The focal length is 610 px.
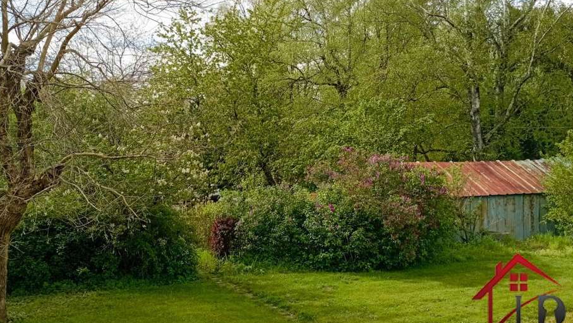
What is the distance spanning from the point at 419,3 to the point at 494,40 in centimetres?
361

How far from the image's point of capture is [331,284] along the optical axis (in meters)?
11.8

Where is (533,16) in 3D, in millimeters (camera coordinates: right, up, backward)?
(10124, 5941, -25176)

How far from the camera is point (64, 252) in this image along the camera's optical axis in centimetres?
1138

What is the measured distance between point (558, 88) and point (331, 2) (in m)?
10.0

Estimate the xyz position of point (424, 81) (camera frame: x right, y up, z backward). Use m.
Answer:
(5.47, 3.16, -24.21)

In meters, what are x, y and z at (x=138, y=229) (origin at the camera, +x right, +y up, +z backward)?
(-2.91, -1.33, -11.88)

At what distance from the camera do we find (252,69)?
57.4 feet

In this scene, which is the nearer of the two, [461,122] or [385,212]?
[385,212]

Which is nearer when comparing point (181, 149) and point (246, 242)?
point (181, 149)

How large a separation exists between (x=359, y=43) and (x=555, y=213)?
426 inches

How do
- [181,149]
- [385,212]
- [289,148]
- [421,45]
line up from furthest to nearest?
[421,45] > [289,148] > [385,212] > [181,149]

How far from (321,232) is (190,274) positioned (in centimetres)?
294

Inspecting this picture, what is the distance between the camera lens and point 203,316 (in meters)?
9.60

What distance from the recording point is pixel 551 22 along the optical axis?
24.1 m

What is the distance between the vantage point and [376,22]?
2481 cm

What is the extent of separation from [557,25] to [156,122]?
1926 centimetres

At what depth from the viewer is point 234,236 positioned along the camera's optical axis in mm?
13919

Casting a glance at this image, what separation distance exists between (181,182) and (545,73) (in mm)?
18538

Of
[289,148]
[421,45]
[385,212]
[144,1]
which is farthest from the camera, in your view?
[421,45]

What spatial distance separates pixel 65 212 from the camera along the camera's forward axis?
10.6 metres

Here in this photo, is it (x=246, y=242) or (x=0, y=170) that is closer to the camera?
(x=0, y=170)

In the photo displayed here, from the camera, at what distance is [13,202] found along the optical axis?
827cm
